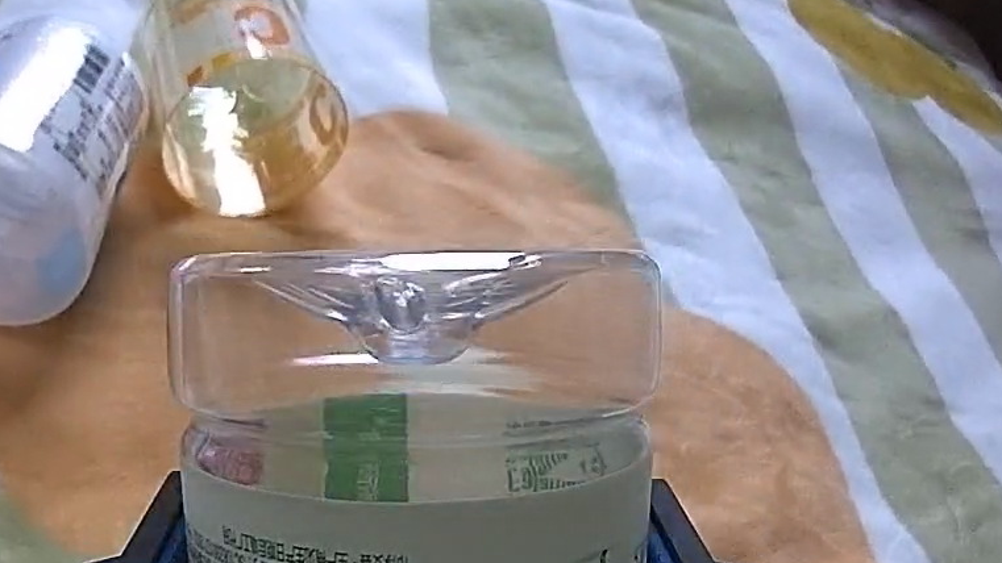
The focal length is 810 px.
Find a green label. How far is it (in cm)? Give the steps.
Location: (368, 449)
Opposite edges: (364, 397), (366, 501)
Size in pixels = √((366 − 364)² + (501 − 397)²) = 104 px
True size ≈ 1.1 cm
Distance = focal length × true size / size in pixels = 810 × 1.1 / 104 = 8.6 cm
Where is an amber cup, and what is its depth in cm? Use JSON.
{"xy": [244, 88], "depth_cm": 23.7}
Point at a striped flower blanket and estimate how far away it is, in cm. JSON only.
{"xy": [882, 115], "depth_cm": 46.3}
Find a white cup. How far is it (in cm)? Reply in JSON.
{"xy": [13, 167], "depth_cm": 17.4}
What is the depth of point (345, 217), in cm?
27.6
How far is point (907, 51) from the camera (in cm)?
54.9
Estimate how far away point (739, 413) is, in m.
0.25
